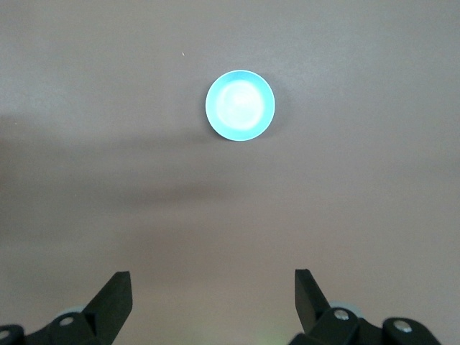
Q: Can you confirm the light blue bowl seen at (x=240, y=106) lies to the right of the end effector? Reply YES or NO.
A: YES
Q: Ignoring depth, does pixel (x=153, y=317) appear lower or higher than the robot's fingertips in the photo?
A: Pixel (x=153, y=317) is lower in the photo.
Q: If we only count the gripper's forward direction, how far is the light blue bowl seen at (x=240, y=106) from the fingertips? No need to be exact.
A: 15in ahead.
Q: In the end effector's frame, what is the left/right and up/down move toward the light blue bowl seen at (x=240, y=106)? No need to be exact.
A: It's 1in to the right and 6in up.
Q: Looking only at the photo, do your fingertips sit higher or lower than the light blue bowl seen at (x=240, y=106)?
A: In the photo, the fingertips appear lower than the light blue bowl seen at (x=240, y=106).
